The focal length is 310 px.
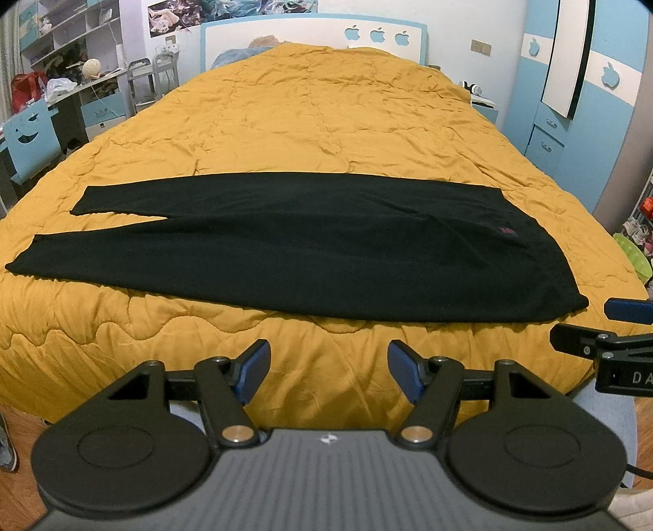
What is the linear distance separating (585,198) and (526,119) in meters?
0.841

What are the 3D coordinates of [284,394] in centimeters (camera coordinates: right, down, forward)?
(-4.3, 12.2, 28.7)

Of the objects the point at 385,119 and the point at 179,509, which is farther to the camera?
the point at 385,119

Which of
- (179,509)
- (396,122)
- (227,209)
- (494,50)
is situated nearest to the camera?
(179,509)

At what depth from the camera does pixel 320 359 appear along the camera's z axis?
0.953 ft

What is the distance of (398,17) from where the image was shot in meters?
1.493

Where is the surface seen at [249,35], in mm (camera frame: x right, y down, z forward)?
(-526, -1591, 1542)

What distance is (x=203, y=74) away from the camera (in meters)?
1.173

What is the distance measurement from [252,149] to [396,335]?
58.5cm

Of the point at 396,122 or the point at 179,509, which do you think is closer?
the point at 179,509

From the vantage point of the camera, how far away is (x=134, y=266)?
0.334m

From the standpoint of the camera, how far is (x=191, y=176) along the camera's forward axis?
59.4 cm

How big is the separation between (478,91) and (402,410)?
2205 millimetres

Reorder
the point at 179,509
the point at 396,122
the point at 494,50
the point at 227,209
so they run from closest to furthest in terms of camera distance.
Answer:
the point at 179,509
the point at 227,209
the point at 396,122
the point at 494,50

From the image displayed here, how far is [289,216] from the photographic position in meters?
0.426

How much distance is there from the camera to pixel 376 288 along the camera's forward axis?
0.334 metres

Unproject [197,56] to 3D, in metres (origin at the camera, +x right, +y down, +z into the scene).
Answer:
(-0.934, -1.551, 1.635)

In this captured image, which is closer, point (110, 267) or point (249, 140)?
point (110, 267)

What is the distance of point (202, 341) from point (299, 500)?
266 millimetres

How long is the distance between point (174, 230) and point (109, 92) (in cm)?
199.2

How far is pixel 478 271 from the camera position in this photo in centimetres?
36.0

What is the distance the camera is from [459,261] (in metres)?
0.369

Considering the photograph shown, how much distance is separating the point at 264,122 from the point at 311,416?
0.847m
